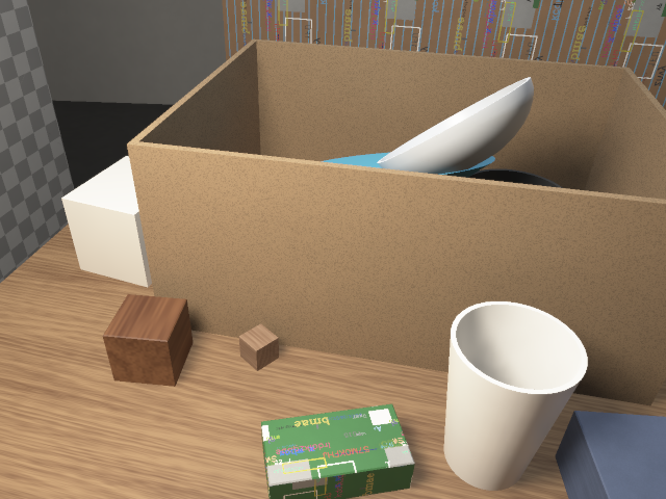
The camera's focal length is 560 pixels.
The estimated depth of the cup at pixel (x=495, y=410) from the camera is 31.9 cm.
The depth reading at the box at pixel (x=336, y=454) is 35.6 cm.
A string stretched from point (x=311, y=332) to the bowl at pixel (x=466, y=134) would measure 19.5 cm.
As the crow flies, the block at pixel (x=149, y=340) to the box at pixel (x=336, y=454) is 15.7 cm.
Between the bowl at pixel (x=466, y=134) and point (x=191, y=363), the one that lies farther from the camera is point (x=191, y=363).
